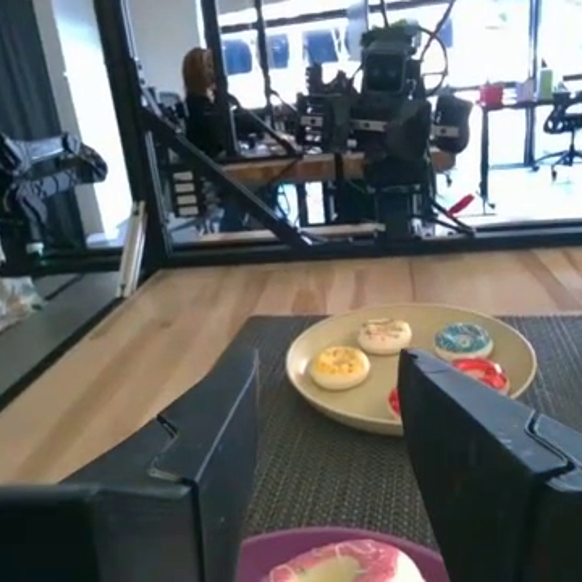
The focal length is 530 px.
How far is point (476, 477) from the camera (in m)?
0.07
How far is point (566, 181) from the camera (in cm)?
360.4
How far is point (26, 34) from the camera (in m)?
2.88
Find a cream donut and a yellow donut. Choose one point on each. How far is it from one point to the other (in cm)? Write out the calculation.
Cream donut: at (385, 333), depth ≈ 48.2 cm
Yellow donut: at (340, 369), depth ≈ 43.6 cm
Gap in the image plane ≈ 5.2 cm
Depth gap = 48.2 - 43.6 = 4.6 cm
Distance = sqrt(gap in the image plane^2 + depth gap^2) = sqrt(5.2^2 + 4.6^2) = 6.9 cm
